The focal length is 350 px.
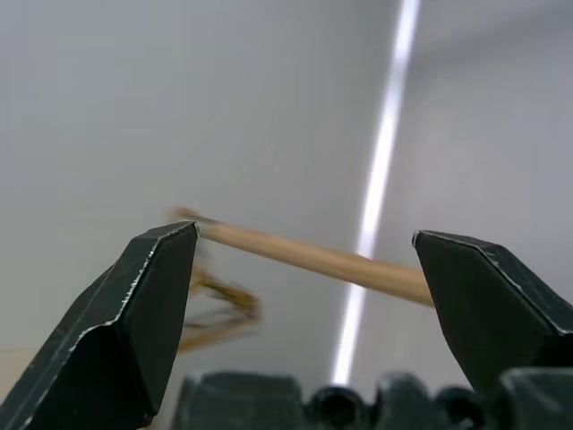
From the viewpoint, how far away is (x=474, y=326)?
0.076 meters

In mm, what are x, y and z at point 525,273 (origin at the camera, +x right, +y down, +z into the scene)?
(47, 12, 68)

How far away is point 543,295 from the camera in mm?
64

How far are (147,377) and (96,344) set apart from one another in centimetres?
1.3

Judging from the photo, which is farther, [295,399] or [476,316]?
[476,316]

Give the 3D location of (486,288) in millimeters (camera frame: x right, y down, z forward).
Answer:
(42, 16, 72)

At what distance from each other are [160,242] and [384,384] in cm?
5.2

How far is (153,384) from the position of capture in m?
0.068

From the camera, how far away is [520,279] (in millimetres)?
67

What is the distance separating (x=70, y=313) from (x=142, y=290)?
1.2 centimetres

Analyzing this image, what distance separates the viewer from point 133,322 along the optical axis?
0.200 feet

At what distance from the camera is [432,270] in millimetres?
95

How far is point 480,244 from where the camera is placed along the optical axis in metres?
0.078

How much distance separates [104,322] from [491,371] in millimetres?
74

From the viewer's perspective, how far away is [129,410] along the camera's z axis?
2.56 inches

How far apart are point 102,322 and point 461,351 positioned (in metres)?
0.075

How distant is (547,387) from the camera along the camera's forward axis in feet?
0.163

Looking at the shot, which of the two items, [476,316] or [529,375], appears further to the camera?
[476,316]

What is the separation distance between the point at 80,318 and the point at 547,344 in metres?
0.078

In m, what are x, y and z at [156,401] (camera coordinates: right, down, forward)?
(-0.025, 0.037, 0.069)
